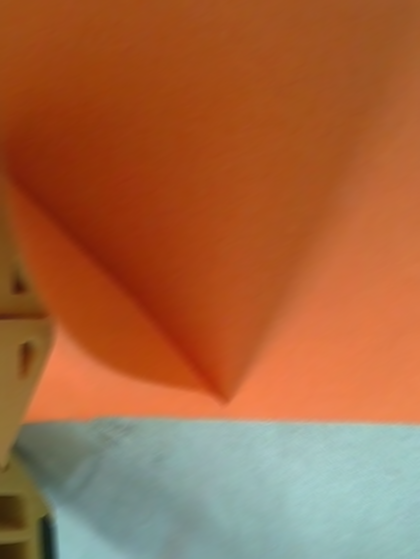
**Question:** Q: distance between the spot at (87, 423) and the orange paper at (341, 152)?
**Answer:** Around 96 millimetres

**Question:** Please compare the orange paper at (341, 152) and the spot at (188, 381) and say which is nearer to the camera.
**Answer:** The orange paper at (341, 152)

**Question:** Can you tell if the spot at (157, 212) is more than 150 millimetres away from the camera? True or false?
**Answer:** False

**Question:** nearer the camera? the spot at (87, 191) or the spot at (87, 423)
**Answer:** The spot at (87, 191)

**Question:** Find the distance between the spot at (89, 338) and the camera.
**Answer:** Around 87 millimetres

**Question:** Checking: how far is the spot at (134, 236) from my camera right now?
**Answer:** Around 71 millimetres

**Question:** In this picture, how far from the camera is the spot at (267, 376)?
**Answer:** Around 80 millimetres

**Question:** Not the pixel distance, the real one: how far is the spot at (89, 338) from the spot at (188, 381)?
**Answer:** Around 18 millimetres

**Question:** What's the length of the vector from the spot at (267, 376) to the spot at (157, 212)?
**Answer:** Around 31 millimetres

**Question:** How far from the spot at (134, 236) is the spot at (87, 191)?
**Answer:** Around 8 millimetres

